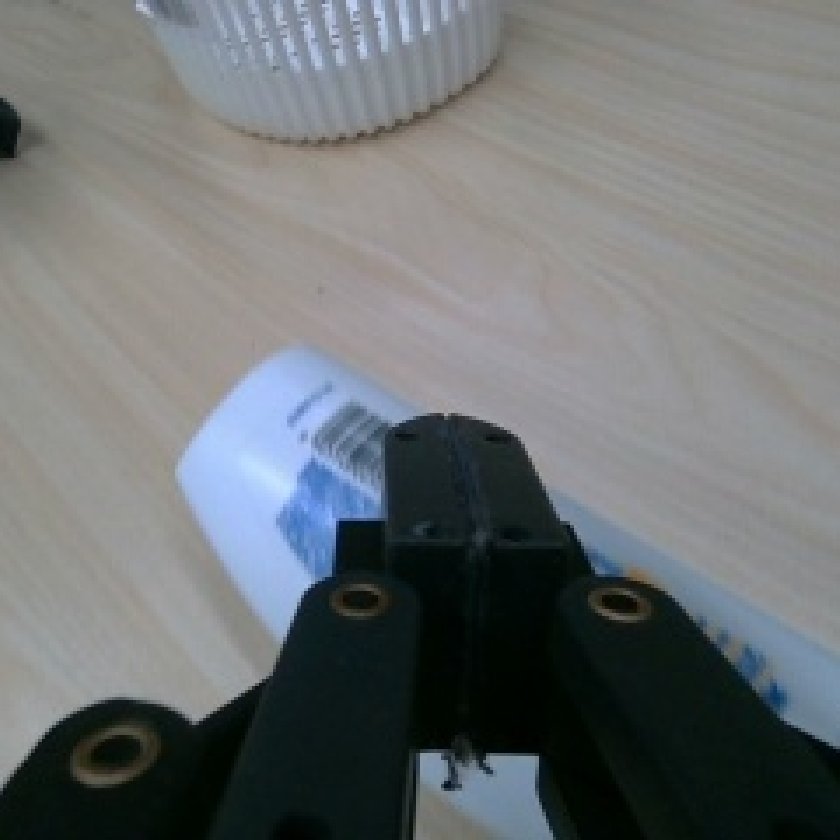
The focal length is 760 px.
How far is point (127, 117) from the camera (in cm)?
33.0
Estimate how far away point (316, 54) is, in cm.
25.4
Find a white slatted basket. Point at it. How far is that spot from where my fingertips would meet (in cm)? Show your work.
Where the fingertips would meet: pixel (430, 464), depth ~ 11.2 cm
White slatted basket: pixel (316, 71), depth ~ 25.9 cm
Forward = object depth - fingertip depth = 25.9 - 11.2 = 14.7 cm
Right of the fingertips ~ -2.7 cm
Down from the fingertips ~ -12.5 cm
Total distance = sqrt(forward**2 + right**2 + down**2) = sqrt(14.7**2 + (-2.7)**2 + (-12.5)**2) = 19.5 cm
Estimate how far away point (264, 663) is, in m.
0.176
